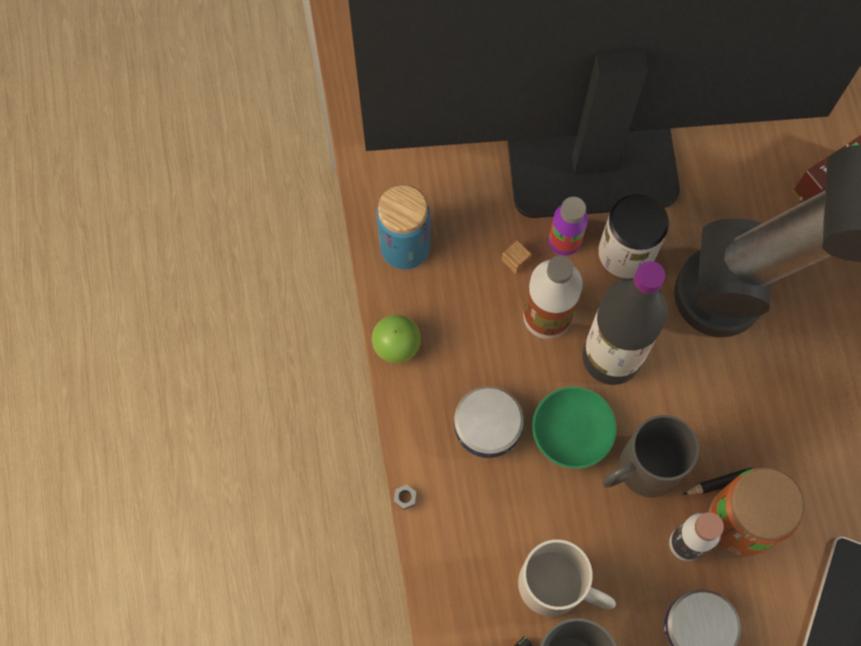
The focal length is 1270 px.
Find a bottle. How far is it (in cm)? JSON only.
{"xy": [696, 536], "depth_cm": 143.0}
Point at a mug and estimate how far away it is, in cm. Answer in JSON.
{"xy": [558, 579], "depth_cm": 152.6}
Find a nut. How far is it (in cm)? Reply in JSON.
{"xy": [408, 504], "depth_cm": 154.5}
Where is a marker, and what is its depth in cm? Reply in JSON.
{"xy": [714, 483], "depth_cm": 155.1}
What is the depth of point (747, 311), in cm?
154.6
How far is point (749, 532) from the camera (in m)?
1.429
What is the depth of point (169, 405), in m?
2.301
